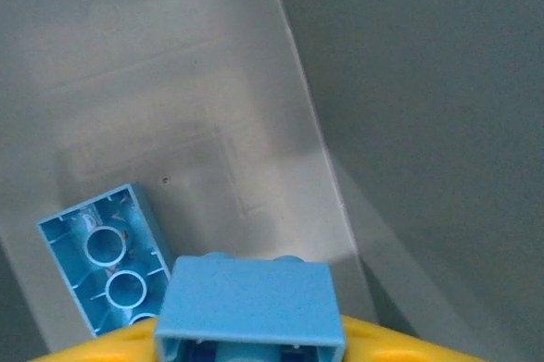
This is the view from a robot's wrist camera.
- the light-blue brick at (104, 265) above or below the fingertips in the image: Above.
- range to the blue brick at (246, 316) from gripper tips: 29 mm.
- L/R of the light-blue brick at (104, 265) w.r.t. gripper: Left.
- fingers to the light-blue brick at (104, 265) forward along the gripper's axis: 29 mm.
